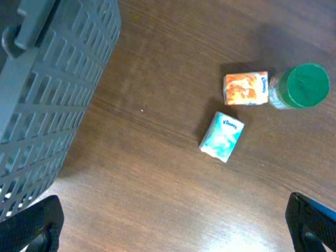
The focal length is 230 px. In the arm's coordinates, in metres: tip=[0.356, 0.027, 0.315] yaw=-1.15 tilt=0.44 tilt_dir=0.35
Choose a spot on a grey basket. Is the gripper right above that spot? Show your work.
Grey basket: at (22, 105)
Spot straight below the gripper: (170, 142)
Error right in the picture ≈ -0.124 m
Error up in the picture ≈ 0.049 m
Picture right, in the arm's axes = (cos(yaw), sin(yaw)) = (cos(-1.15), sin(-1.15)) = (0.408, -0.913)
Picture up, in the arm's axes = (-sin(yaw), cos(yaw)) = (0.913, 0.408)
Move = error right × picture right + error up × picture up = -0.124 × (0.408, -0.913) + 0.049 × (0.913, 0.408) = (-0.006, 0.133) m
Target = tip + move = (0.356, 0.027) + (-0.006, 0.133) = (0.350, 0.160) m
Distance to move = √((-0.006)² + 0.133²) = 0.133 m
Lined up (within 0.02 m)? 0.133 ≥ 0.02, so no
